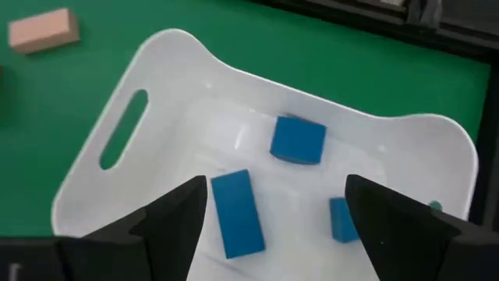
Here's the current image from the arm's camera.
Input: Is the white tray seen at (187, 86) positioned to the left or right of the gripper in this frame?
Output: left
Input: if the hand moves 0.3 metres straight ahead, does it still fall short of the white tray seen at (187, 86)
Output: No
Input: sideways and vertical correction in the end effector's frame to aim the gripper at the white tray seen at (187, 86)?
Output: Left: 0.062 metres and up: 0.026 metres
